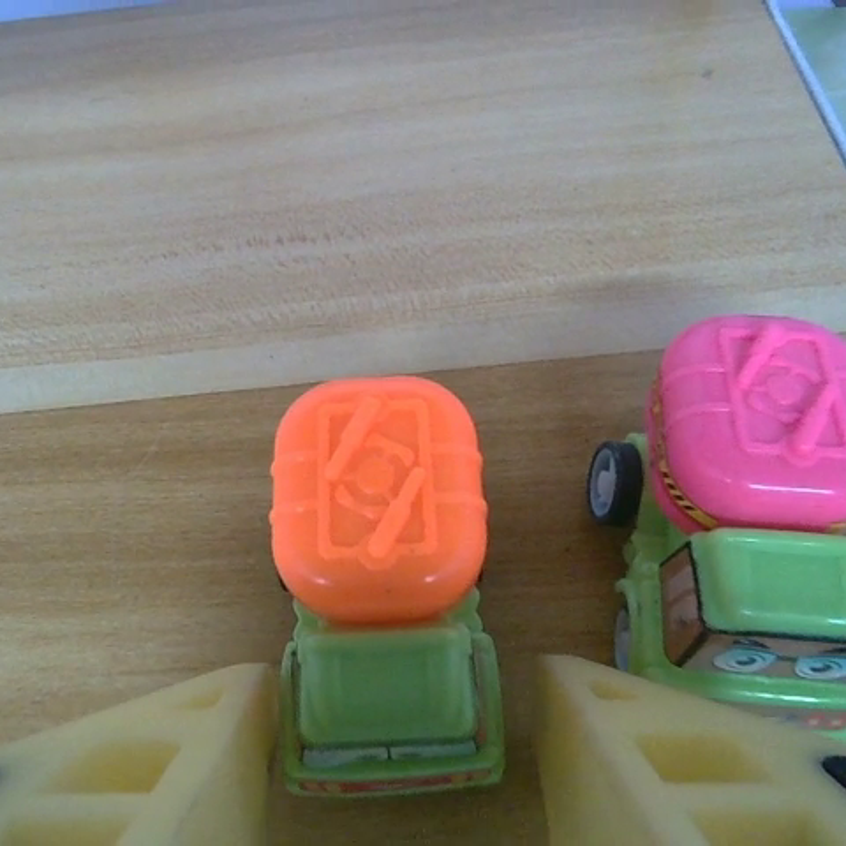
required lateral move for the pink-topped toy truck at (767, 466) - Right
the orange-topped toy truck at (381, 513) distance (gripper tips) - 31mm
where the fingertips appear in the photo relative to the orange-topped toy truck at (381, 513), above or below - Below
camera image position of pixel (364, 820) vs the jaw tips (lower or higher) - Lower
